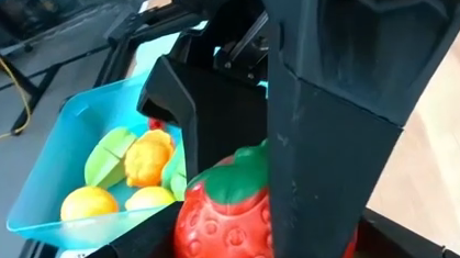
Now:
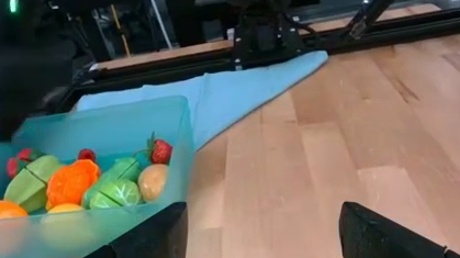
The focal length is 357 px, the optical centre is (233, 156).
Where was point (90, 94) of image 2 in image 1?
[146, 42]
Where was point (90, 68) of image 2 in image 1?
[141, 8]
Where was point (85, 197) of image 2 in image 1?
[164, 176]
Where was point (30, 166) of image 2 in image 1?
[102, 142]
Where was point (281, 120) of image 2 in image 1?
hidden
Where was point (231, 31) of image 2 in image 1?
out of view
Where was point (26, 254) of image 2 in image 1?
hidden
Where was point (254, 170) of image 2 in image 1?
hidden
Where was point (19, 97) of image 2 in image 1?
moved
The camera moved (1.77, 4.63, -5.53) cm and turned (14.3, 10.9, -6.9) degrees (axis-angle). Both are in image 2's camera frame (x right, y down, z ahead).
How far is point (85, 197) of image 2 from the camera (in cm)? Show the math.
Same point in image 1: (164, 176)
Lens distortion: small
With the camera's turn undone = (164, 176) rotated by (-14.3, -10.9, 6.9) degrees = (77, 259)
Shift in y = 259 - 197 = 62 px
Pixels from centre = 259 - 156 = 103 px
Depth = (focal length * move down - pixels from centre * move ahead) / shift = (357 * 4.63 - 103 * (-5.53)) / 62 = (1652.91 - (-569.59)) / 62 = 2222.5 / 62 = 35.8 cm
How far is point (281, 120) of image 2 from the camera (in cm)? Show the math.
Same point in image 1: hidden, so can't triangulate
Estimated depth ≈ 47.2 cm
